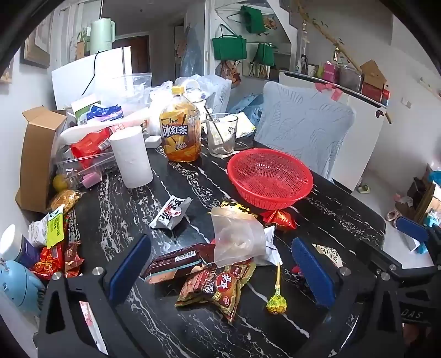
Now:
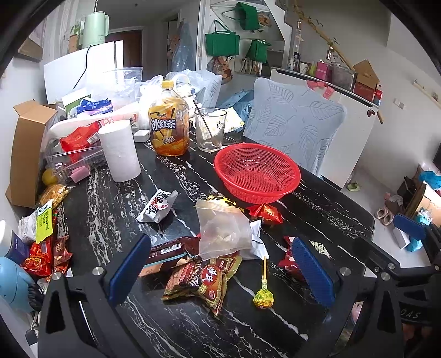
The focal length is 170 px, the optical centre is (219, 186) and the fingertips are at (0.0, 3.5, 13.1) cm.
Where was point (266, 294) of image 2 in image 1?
[279, 300]
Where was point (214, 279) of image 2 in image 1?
[228, 286]
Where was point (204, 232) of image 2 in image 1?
[219, 239]
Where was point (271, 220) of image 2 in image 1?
[285, 225]
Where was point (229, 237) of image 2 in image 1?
[244, 244]
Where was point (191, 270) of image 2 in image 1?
[206, 277]
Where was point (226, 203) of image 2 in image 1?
[239, 210]
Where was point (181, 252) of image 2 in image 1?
[195, 260]
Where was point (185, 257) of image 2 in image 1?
[200, 264]
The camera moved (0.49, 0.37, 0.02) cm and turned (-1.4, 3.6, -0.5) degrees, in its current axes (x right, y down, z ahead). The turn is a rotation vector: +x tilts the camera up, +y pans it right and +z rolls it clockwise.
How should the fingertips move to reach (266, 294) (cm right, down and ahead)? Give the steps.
Same point in image 1: (279, 300)
Lens distortion: too large to triangulate
Depth ≈ 17.9 cm
Right of the camera ≈ 5.9 cm
Down from the camera ≈ 13.9 cm
Offset = (right, down, depth) - fingertips = (5.9, 13.9, 17.9) - (0.0, 3.5, 13.1) = (5.9, 10.4, 4.8) cm
Between the fingers? no
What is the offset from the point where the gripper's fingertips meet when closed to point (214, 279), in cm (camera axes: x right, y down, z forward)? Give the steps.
Same point in image 1: (228, 286)
Lens distortion: too large to triangulate
Depth ≈ 17.0 cm
Right of the camera ≈ -0.6 cm
Down from the camera ≈ 10.5 cm
Offset = (right, down, depth) - fingertips = (-0.6, 10.5, 17.0) - (0.0, 3.5, 13.1) = (-0.6, 7.0, 3.9) cm
Between the fingers? no
